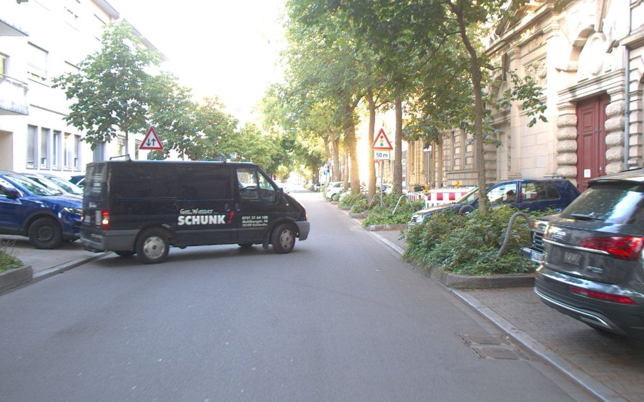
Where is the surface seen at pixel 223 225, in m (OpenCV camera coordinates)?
(-2.04, 0.48, 13.25)

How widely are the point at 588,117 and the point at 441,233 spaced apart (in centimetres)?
1062

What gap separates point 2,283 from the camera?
9417mm

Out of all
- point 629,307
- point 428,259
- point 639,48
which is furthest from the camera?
point 639,48

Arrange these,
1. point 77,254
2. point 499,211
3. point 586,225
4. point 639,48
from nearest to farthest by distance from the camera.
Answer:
point 586,225, point 499,211, point 77,254, point 639,48

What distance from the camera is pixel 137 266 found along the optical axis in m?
12.5

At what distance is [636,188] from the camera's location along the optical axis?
5390 millimetres

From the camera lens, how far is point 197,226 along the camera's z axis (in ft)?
42.6

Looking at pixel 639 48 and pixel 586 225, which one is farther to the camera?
pixel 639 48

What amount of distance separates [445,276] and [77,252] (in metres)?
8.38

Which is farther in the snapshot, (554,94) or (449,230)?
(554,94)

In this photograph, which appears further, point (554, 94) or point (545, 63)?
point (545, 63)

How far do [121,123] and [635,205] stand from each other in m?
16.9

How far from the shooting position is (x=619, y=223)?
206 inches

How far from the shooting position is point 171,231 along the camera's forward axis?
1296 cm

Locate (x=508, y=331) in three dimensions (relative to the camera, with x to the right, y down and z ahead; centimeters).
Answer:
(205, 136, 700)

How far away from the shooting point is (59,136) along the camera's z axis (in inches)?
1174

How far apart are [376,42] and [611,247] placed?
6.91 metres

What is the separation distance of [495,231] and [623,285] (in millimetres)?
5567

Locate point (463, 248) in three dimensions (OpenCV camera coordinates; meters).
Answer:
(2.34, 0.76, 10.51)

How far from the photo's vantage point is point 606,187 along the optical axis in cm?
590

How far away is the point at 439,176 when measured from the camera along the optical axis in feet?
131

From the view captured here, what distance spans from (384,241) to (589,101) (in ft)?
26.7
